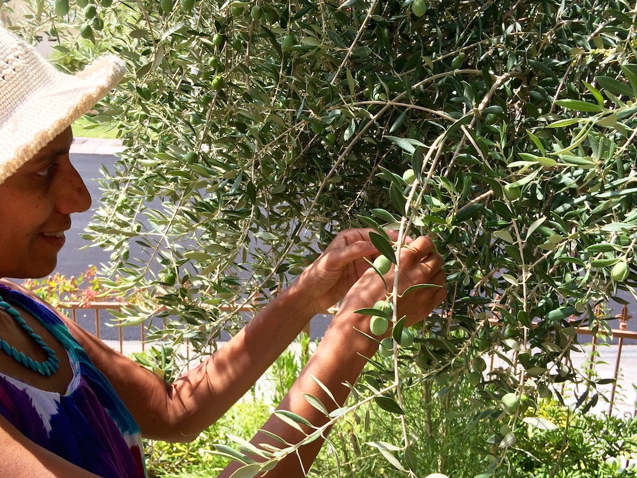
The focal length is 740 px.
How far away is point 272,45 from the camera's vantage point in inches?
45.8

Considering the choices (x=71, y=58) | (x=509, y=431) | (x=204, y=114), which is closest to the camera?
(x=509, y=431)

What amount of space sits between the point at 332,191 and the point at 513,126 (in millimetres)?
304

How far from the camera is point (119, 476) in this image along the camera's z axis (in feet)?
3.60

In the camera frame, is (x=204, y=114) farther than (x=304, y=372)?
Yes

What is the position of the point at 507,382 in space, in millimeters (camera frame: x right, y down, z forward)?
(227, 174, 903)

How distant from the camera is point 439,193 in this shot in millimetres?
917

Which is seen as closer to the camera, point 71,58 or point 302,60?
point 302,60

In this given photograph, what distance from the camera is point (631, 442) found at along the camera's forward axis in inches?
98.0

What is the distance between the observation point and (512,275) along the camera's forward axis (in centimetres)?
92

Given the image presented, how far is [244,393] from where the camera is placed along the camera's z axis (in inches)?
56.2

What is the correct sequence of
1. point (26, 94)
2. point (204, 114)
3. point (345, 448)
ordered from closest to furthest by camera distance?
point (26, 94), point (204, 114), point (345, 448)

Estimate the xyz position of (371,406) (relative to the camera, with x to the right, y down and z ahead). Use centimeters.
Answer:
(15, 49, 216)

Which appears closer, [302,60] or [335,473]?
[302,60]

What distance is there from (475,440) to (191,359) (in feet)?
2.95

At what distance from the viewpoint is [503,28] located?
1.05 m

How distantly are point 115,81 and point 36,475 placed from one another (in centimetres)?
55

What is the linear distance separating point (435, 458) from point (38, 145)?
1324mm

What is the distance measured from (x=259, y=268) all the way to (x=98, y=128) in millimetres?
644

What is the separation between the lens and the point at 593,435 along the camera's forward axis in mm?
2613

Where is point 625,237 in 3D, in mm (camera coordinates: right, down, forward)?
(298, -2, 740)

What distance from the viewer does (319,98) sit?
1072mm

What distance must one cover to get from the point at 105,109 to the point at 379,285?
730mm
